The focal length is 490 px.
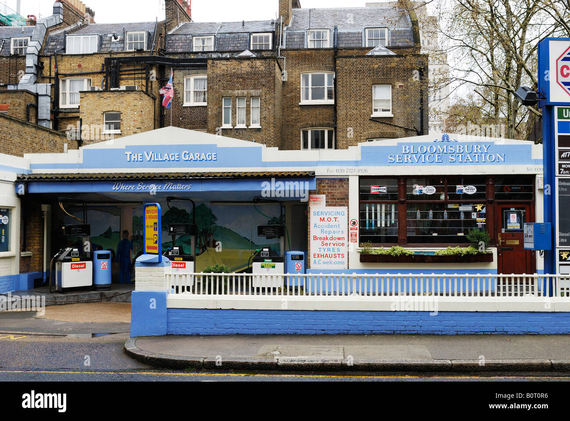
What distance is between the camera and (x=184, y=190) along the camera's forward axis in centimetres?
1395

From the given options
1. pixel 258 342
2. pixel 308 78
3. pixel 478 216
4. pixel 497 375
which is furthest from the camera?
pixel 308 78

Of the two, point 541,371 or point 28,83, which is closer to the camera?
point 541,371

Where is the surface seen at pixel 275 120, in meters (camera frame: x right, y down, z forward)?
(-0.48, -4.40, 24.25)

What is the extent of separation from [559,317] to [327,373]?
4.52 m

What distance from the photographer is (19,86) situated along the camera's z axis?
92.9ft

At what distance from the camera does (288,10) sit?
29438 mm

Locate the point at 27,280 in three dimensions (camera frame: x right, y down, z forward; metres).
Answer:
(-7.86, 2.15, 15.09)

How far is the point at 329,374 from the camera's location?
7.27 metres

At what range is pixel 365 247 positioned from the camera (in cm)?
1381

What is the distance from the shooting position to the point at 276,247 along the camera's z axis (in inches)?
627

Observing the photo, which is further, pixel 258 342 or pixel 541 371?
pixel 258 342

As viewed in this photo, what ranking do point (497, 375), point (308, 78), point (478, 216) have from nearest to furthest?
point (497, 375) → point (478, 216) → point (308, 78)

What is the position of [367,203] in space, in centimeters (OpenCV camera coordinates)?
(235, -21, 1411)

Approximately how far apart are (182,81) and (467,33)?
590 inches

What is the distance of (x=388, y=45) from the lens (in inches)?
1069

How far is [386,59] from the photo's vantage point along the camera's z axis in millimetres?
25078

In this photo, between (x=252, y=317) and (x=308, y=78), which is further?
(x=308, y=78)

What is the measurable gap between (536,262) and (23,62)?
95.5ft

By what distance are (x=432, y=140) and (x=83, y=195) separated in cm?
1086

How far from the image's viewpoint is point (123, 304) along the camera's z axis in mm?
14227

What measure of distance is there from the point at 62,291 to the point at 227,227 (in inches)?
207

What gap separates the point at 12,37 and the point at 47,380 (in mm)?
30642
